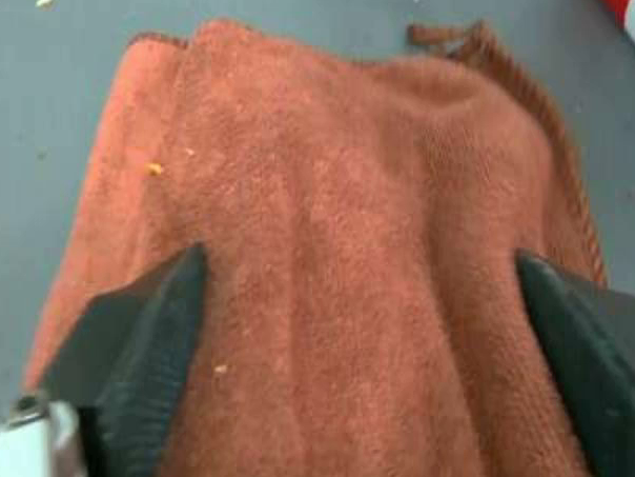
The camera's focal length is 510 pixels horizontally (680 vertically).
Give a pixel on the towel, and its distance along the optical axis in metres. x=355, y=257, 0.12 m
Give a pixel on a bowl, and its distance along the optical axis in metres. There isn't a bowl in this view.
